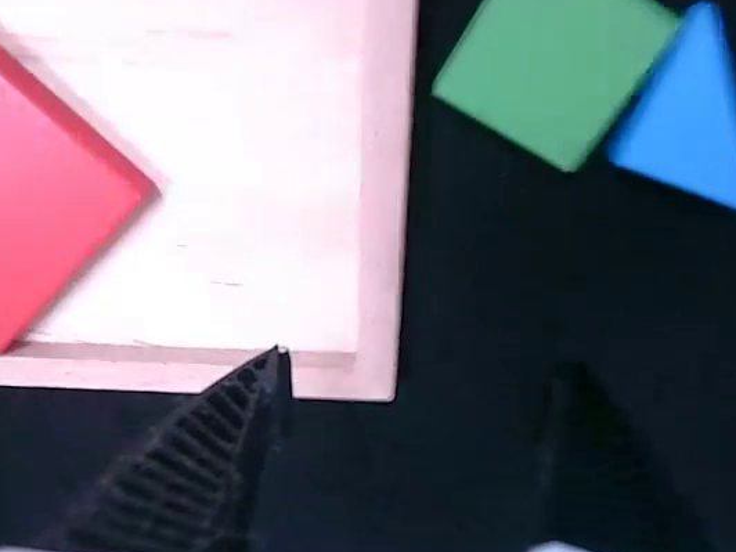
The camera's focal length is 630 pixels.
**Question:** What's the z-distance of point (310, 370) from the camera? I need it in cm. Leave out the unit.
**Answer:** 17.6

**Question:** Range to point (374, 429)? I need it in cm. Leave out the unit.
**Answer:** 18.7

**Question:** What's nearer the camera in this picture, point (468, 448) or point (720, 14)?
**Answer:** point (720, 14)

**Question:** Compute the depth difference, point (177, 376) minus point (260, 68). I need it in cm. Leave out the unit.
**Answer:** 3.6

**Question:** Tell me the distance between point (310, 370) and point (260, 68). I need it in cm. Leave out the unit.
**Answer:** 8.2

